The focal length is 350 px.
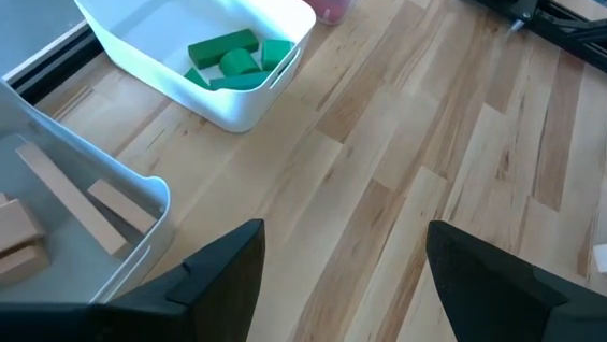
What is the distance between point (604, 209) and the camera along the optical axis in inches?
16.22

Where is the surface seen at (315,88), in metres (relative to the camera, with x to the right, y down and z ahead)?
(0.014, -0.097, 0.414)

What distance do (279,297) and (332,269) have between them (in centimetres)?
5.5

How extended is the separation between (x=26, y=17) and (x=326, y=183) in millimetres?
359

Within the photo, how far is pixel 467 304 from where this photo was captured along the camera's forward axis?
0.082m

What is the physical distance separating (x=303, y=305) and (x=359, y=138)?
0.190m

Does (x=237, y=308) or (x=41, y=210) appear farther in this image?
(x=41, y=210)

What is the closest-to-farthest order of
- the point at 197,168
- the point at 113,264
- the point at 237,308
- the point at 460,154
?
the point at 237,308 < the point at 113,264 < the point at 197,168 < the point at 460,154

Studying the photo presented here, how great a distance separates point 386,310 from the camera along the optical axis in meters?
0.317

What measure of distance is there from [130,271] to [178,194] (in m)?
0.099

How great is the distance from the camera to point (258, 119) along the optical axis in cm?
37.1

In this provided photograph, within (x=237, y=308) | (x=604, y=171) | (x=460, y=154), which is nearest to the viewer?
(x=237, y=308)

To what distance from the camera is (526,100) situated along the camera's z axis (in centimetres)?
47.2

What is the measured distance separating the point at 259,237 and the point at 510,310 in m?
0.062

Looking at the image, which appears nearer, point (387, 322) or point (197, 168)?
point (387, 322)

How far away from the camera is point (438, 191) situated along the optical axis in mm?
381

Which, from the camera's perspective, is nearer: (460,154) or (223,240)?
(223,240)

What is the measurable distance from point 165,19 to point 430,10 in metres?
0.372

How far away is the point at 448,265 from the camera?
0.091m

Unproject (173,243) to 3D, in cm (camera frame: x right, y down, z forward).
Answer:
(-11.5, 6.4, 31.2)

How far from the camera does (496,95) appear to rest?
1.528 ft

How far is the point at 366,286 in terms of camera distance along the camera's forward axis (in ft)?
1.062

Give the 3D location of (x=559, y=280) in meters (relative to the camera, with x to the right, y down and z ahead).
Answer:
(0.052, 0.022, 0.067)
